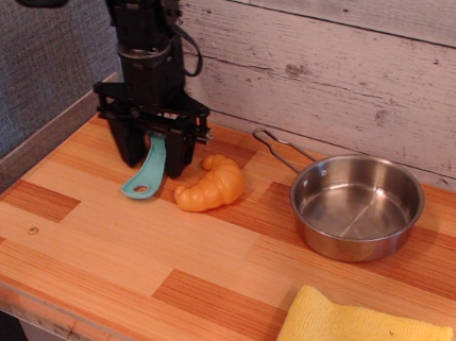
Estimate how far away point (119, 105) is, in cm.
52.6
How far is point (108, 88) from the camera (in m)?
0.523
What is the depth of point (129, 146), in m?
0.549
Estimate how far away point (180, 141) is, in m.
0.514
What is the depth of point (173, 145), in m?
0.518
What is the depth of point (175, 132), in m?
0.510
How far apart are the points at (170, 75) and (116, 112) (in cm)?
5.5
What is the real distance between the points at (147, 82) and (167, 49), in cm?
3.0
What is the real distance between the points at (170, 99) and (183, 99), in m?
0.010
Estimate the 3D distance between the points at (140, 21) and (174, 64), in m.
0.055
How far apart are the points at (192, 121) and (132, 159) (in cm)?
7.3
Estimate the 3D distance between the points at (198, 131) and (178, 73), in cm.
5.0
